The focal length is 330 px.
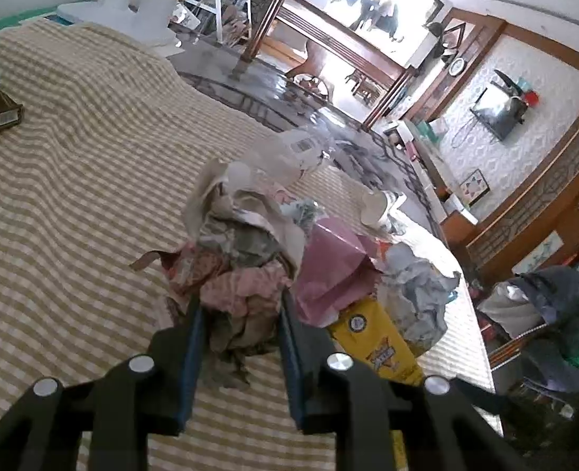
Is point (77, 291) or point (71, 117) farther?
point (71, 117)

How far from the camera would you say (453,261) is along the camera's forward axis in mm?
565

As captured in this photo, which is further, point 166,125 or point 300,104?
point 300,104

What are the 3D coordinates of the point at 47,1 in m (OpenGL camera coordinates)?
(-0.409, 0.417, -0.338)

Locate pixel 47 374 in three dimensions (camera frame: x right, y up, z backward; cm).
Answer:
(-12.9, -8.0, -13.0)

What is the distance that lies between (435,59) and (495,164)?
7.962 feet

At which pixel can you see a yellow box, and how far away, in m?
[372,338], 0.206 m

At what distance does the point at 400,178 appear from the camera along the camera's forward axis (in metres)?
0.687

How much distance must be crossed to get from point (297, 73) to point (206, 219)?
765 millimetres

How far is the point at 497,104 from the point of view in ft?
9.195

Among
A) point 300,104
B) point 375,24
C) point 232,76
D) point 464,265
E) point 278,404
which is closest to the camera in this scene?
point 278,404

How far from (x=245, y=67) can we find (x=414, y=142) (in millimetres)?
3342

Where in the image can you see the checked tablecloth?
[61, 205]

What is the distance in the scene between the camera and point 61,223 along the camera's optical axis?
0.191 metres

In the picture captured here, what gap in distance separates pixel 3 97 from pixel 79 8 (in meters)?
0.302

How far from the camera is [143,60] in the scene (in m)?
0.351

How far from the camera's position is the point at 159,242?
23.6 centimetres

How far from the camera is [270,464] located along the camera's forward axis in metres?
0.175

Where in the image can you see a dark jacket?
[562,311]

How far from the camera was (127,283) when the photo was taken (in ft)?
0.650
